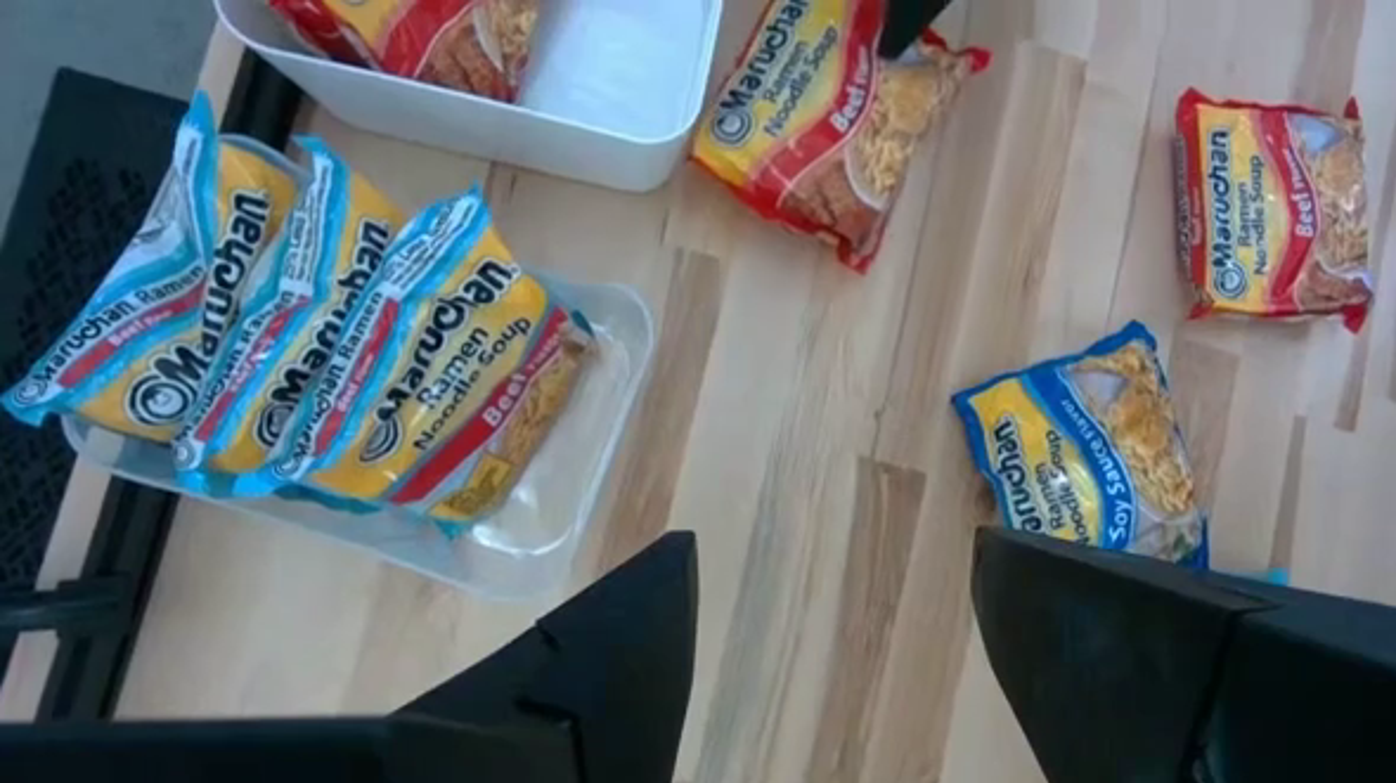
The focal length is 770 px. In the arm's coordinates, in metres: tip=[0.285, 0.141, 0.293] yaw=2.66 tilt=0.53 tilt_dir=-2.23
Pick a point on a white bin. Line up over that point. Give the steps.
White bin: at (611, 150)
Spot straight below the gripper: (731, 569)
Error right in the image ≈ -0.058 m
Error up in the image ≈ 0.182 m
Image right, in the arm's axes = (cos(yaw), sin(yaw)) = (cos(2.66), sin(2.66)) = (-0.886, 0.463)
Image up, in the arm's axes = (-sin(yaw), cos(yaw)) = (-0.463, -0.886)
Move = error right × image right + error up × image up = -0.058 × (-0.886, 0.463) + 0.182 × (-0.463, -0.886) = (-0.033, -0.188) m
Target = tip + move = (0.285, 0.141) + (-0.033, -0.188) = (0.252, -0.047) m
Length of the move = √((-0.033)² + (-0.188)²) = 0.191 m
Already lined up (within 0.02 m)? 0.191 ≥ 0.02, so no
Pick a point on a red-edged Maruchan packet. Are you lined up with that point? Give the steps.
Red-edged Maruchan packet: at (822, 117)
Spot straight below the gripper: (731, 569)
Error right in the image ≈ 0.043 m
Error up in the image ≈ 0.227 m
Image right, in the arm's axes = (cos(yaw), sin(yaw)) = (cos(2.66), sin(2.66)) = (-0.886, 0.463)
Image up, in the arm's axes = (-sin(yaw), cos(yaw)) = (-0.463, -0.886)
Move = error right × image right + error up × image up = 0.043 × (-0.886, 0.463) + 0.227 × (-0.463, -0.886) = (-0.143, -0.181) m
Target = tip + move = (0.285, 0.141) + (-0.143, -0.181) = (0.142, -0.040) m
Length of the move = √((-0.143)² + (-0.181)²) = 0.231 m
Lined up (within 0.02 m)? 0.231 ≥ 0.02, so no
